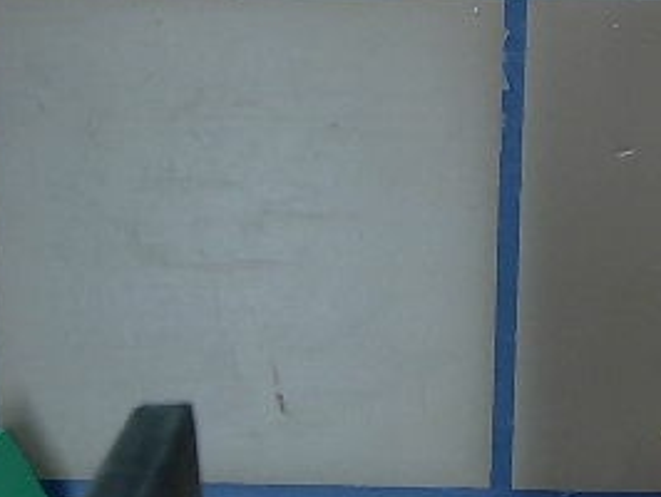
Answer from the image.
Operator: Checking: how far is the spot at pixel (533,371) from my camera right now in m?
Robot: 0.53 m
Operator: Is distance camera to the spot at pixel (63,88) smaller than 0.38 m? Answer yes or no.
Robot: No
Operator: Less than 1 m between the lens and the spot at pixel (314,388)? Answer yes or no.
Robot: Yes
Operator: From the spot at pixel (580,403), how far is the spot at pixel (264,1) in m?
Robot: 0.23 m
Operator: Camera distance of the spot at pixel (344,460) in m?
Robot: 0.55 m
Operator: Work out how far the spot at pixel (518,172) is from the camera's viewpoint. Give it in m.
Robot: 0.50 m
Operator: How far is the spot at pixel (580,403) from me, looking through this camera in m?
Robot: 0.53 m
